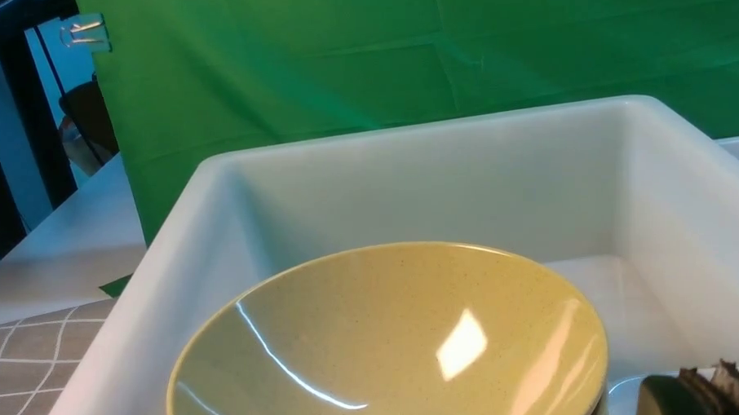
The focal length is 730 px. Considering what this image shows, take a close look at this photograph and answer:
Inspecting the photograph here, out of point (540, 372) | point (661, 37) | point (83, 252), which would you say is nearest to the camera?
point (540, 372)

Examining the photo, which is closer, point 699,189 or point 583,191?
point 699,189

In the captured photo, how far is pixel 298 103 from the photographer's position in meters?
0.692

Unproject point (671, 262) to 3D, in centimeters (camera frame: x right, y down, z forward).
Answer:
(23.4, 4.2, 55.8)

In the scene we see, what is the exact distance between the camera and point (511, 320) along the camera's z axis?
39.6cm

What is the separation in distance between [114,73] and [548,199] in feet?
1.331

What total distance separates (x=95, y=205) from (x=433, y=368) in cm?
67.4

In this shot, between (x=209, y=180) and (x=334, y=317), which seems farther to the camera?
(x=209, y=180)

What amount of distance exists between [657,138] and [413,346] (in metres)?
0.284

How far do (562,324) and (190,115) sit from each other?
0.449 metres

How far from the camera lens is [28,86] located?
91.1cm

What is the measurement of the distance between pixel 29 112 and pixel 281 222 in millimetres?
419

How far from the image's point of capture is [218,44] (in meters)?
0.672

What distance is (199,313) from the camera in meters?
0.475

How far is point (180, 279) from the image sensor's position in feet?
1.523

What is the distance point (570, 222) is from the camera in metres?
0.666

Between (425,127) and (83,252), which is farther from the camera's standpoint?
(83,252)

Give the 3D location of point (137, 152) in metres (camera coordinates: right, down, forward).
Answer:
(-0.218, -0.052, 0.717)

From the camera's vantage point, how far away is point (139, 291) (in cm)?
42.4

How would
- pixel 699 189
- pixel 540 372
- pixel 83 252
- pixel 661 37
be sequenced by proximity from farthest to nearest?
pixel 83 252 → pixel 661 37 → pixel 699 189 → pixel 540 372

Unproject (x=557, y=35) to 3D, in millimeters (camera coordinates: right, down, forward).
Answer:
(167, -153, 652)

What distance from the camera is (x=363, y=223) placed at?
2.202ft

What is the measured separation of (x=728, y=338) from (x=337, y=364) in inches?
10.19
